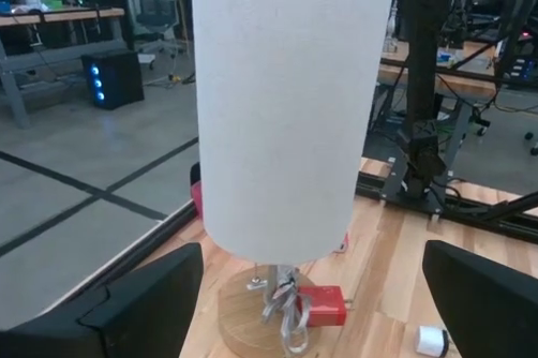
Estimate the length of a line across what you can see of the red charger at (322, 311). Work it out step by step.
Physical size ≈ 4.9 cm
Endpoints: (322, 286), (322, 326)
Size in the image = 326 - 286 = 40 px
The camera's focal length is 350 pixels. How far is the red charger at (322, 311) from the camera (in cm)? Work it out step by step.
Distance = focal length * physical size / size in the image = 350 * 4.9 / 40 = 42.9 cm
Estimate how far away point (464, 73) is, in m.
1.883
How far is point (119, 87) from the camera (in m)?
3.510
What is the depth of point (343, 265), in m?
0.583
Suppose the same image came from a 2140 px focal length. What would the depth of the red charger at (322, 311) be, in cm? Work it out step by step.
Distance = focal length * physical size / size in the image = 2140 * 4.9 / 40 = 262.1 cm
